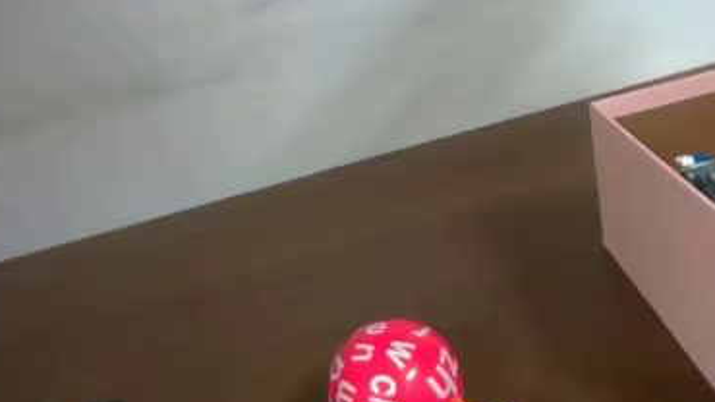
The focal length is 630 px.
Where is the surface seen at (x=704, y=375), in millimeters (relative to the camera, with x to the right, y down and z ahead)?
(169, 86, 286)

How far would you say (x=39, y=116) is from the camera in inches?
24.01

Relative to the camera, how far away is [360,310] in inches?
16.49

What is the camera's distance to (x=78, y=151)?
627 millimetres

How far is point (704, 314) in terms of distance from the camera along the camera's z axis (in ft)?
0.893

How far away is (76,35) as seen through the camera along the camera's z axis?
22.87 inches

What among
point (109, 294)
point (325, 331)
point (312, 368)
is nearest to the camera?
point (312, 368)

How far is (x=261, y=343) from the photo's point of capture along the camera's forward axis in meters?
0.419

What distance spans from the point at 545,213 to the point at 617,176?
0.113 meters

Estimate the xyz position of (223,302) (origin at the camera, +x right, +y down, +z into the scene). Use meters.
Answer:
(-0.097, 0.075, 0.479)

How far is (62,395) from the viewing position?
432 mm

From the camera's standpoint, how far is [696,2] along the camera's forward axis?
59.3 cm

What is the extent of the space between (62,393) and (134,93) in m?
0.282

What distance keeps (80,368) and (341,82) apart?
327 mm

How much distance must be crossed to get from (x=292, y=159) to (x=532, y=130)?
23.9 cm

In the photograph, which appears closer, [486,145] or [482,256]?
[482,256]

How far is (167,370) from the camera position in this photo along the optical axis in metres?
0.424

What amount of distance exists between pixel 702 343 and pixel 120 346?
0.378 metres

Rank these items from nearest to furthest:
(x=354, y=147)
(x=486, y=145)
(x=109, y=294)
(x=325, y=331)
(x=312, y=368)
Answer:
(x=312, y=368)
(x=325, y=331)
(x=109, y=294)
(x=486, y=145)
(x=354, y=147)

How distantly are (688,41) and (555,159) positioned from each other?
23.2 centimetres

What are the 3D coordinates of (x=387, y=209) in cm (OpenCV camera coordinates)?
(2.7, 0.7, 53.2)

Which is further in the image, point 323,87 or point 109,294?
point 323,87
